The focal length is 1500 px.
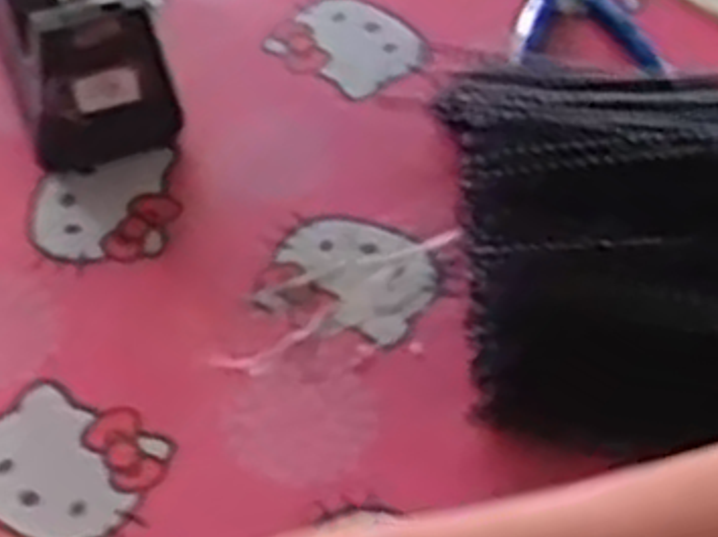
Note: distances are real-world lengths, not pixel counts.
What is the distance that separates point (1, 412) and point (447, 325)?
0.672ft

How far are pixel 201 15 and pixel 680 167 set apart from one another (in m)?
0.29

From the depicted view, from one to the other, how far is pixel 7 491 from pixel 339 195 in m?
0.22

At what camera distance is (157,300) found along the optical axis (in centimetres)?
70.5

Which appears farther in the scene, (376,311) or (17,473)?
(376,311)

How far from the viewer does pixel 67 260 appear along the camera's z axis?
721 millimetres

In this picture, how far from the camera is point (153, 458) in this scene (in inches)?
25.65

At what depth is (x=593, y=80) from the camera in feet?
2.47

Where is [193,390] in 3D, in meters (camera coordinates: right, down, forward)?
(-0.074, 0.054, 0.673)

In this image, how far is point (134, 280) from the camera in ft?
2.34

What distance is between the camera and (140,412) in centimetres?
66.3

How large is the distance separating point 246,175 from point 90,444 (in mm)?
172

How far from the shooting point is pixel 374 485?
25.79 inches

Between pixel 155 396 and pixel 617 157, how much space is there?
237mm

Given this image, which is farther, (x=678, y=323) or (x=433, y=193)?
(x=433, y=193)

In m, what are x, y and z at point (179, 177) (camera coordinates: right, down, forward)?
(-0.091, -0.046, 0.755)

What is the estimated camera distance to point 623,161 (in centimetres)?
69.1

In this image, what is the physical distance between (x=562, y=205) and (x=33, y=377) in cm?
24.9

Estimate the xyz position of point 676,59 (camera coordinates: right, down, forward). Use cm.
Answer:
(17.2, -11.3, 81.2)

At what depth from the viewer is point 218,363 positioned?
0.68 m
